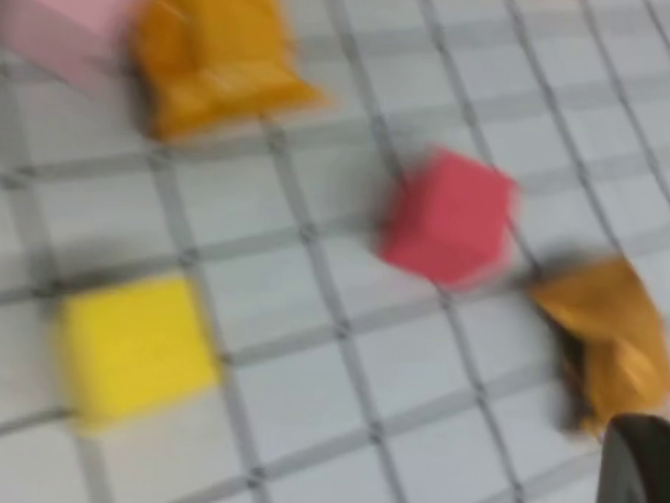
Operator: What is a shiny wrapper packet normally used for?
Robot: It is normally used to hold and protect food such as snacks.
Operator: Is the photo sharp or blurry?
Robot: Blurry
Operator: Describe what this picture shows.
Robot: A blurry view of yellow, red and pink blocks and two shiny orange-brown packets on a white surface with a grid of grey lines, with a dark object at the lower right edge.
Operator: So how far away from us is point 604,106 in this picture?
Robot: 42.8 cm
